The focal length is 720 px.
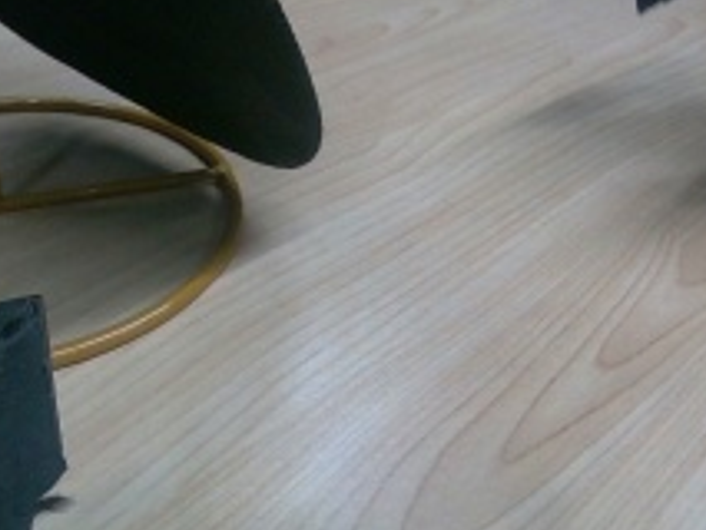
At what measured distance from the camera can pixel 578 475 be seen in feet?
0.569

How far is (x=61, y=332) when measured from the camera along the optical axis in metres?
0.195

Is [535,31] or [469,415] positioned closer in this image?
[469,415]

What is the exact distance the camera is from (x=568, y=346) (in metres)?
0.212

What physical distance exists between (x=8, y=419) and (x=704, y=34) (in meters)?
0.493

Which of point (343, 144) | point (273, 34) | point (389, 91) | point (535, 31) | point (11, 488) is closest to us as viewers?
point (11, 488)

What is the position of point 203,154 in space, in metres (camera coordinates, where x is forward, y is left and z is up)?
(0.273, 0.057, 0.042)

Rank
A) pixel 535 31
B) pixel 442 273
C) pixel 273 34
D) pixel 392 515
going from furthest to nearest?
pixel 535 31
pixel 442 273
pixel 273 34
pixel 392 515

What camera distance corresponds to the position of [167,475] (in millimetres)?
161

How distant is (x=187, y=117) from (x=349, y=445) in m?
0.105

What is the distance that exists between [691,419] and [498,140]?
0.158 meters

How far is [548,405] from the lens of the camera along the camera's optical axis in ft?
0.628

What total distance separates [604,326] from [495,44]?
0.779 ft

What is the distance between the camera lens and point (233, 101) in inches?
7.60

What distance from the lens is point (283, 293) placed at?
8.61 inches

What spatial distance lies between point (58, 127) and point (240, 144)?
0.116 m

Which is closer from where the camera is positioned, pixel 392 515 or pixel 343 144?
pixel 392 515

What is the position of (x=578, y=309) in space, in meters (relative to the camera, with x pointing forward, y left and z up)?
(0.226, -0.070, -0.014)

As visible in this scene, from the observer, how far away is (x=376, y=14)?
0.433 m

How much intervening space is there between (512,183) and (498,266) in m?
0.058

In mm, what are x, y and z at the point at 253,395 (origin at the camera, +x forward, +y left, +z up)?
(184, 26, -34)

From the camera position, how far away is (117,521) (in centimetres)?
15.1

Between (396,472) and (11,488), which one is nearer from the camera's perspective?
(11,488)
